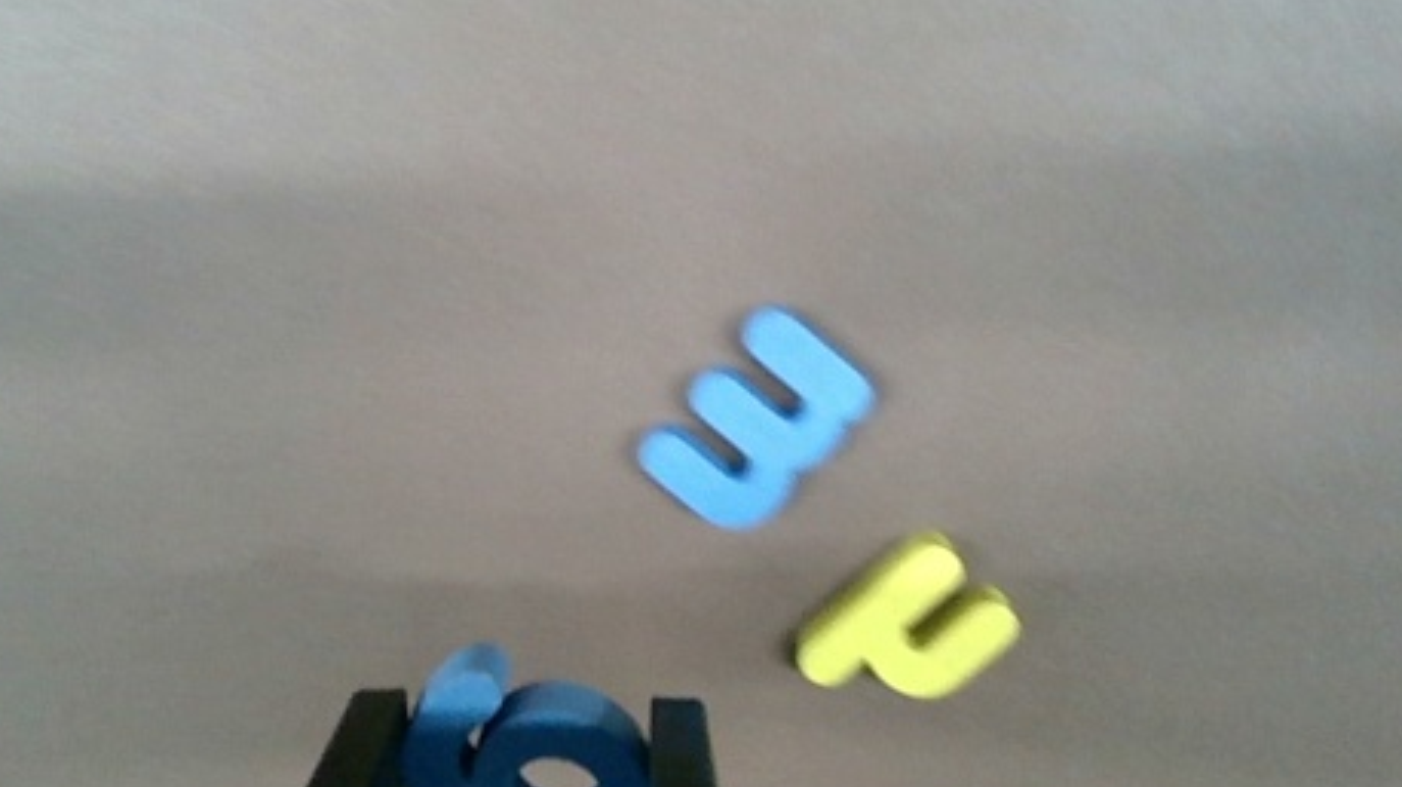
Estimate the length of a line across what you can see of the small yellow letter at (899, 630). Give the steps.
Actual size: about 2.6 cm
Endpoints: (847, 578), (956, 687)
Size in the image = sqrt((956 - 847)^2 + (687 - 578)^2) = 154 px
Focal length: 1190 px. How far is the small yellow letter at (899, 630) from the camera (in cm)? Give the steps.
Distance from the camera = focal length * actual size / size in the image = 1190 * 2.6 / 154 = 20.1 cm
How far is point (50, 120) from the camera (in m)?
0.207
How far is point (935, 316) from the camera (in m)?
0.200
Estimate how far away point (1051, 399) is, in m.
0.201
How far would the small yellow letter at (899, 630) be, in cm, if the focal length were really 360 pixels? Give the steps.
Distance from the camera = focal length * actual size / size in the image = 360 * 2.6 / 154 = 6.1 cm
